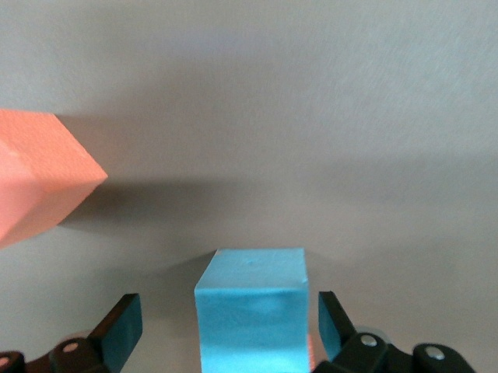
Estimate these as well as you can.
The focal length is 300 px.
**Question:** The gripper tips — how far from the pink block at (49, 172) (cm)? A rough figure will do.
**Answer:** 13 cm

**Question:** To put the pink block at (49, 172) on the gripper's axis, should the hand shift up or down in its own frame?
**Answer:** up

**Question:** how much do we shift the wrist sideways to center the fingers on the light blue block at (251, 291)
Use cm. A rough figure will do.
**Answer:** right 1 cm

